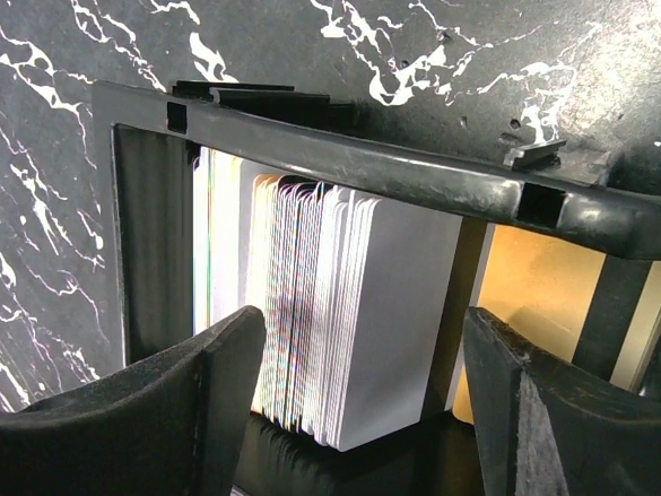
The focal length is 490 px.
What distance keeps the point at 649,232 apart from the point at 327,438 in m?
0.115

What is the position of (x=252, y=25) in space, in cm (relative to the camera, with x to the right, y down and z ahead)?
(-3.1, -8.9, 20.3)

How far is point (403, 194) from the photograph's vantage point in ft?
0.312

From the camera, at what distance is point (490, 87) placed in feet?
0.506

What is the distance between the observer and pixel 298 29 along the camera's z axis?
7.51 inches

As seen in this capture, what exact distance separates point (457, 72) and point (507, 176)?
0.090 meters

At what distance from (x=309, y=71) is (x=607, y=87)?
107 mm

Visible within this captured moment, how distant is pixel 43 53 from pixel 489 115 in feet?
0.838

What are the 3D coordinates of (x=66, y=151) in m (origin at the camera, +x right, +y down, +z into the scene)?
(-0.151, -0.055, 0.300)

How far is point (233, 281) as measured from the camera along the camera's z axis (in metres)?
0.160

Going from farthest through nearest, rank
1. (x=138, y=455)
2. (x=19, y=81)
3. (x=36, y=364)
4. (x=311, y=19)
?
(x=36, y=364) > (x=19, y=81) > (x=311, y=19) > (x=138, y=455)

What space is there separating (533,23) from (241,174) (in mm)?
98

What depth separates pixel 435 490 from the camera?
0.477ft

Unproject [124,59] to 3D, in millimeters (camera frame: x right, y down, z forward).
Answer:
(-99, -92, 252)

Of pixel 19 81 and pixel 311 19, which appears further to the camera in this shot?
pixel 19 81

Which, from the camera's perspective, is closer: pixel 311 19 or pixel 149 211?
pixel 149 211

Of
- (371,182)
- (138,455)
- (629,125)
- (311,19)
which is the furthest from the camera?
(311,19)

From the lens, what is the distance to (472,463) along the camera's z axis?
15.2 cm

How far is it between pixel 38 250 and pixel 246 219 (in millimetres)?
260

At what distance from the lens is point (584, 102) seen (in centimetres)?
13.9

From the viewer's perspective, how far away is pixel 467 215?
8.9 cm

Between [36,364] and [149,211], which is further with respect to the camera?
[36,364]

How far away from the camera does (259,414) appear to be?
0.172 metres
